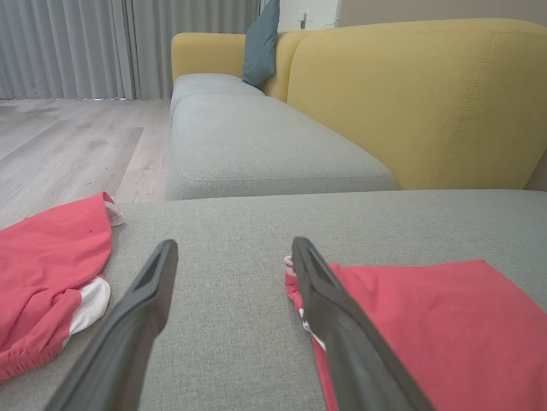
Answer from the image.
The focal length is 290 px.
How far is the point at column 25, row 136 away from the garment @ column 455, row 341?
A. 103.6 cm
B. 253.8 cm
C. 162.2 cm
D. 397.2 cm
B.
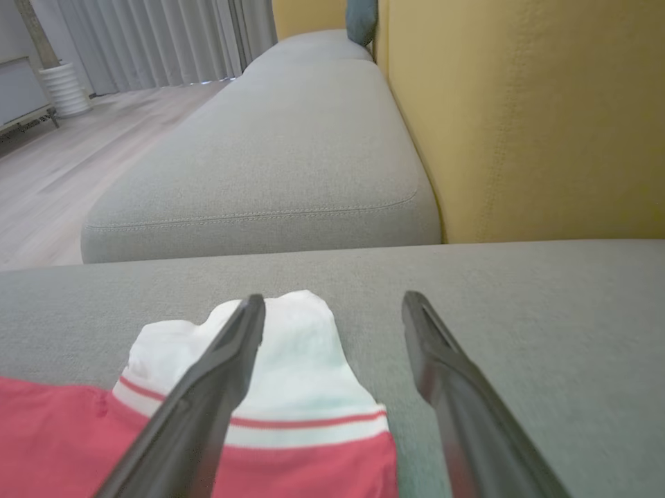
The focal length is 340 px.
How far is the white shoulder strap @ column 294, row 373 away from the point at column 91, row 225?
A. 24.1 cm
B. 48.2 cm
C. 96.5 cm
B.
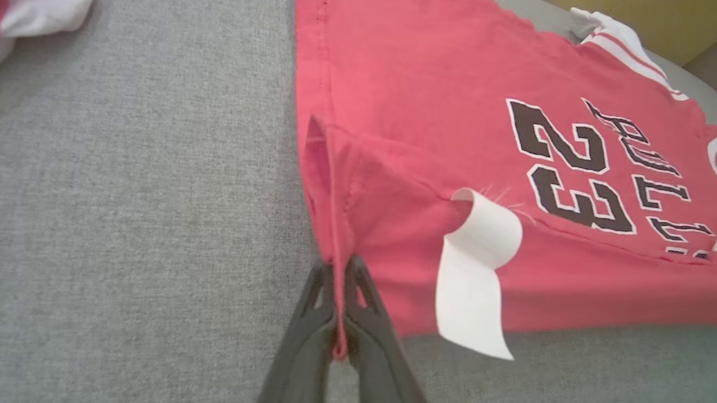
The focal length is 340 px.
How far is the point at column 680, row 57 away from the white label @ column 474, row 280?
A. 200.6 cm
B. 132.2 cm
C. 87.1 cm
C.
